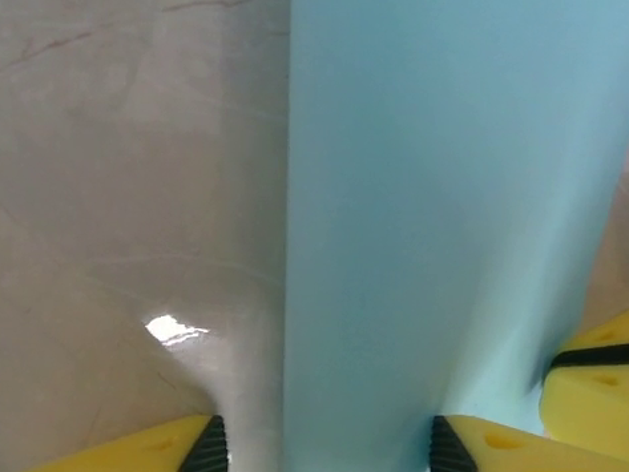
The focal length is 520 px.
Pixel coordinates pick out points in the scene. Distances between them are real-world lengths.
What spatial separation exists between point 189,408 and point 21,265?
0.04 metres

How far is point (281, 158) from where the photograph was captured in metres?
0.08

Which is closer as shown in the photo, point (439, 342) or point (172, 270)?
point (172, 270)

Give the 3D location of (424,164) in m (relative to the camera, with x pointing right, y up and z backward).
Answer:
(0.018, 0.012, -0.087)

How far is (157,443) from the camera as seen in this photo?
78 millimetres

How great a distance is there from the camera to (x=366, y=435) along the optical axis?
0.350ft

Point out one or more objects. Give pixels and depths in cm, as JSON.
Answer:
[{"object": "paper", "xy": [464, 190], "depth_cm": 9.4}]

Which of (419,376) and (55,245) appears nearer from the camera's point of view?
(55,245)

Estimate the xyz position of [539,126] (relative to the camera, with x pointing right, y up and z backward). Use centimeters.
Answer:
(4.2, 2.0, -9.6)

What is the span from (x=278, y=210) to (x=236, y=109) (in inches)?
0.67

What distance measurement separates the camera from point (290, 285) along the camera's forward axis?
8.8 centimetres

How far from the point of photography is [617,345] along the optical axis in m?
0.12

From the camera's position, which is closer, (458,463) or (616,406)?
(458,463)

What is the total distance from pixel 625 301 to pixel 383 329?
0.269 feet

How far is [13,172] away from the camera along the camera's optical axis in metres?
0.06

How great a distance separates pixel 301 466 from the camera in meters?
0.10

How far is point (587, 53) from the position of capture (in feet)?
0.31

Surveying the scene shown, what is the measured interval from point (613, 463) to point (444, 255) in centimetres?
4.3
